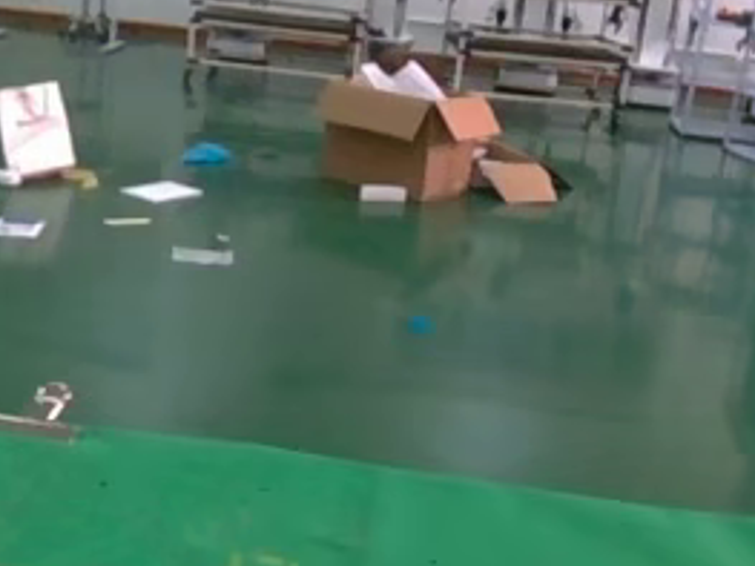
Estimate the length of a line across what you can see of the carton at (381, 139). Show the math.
Actual size ≈ 58.7 cm
Opposite edges: (325, 133), (476, 151)
Apparent size = √((476 - 325)² + (151 - 133)²) = 152 px
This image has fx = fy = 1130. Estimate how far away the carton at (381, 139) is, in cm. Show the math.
Depth = focal length × actual size / apparent size = 1130 × 58.7 / 152 = 436.4 cm
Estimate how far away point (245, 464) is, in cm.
76.3
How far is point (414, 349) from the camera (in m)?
2.926
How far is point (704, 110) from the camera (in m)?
5.169
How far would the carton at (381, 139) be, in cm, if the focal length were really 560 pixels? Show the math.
Depth = focal length × actual size / apparent size = 560 × 58.7 / 152 = 216.3 cm
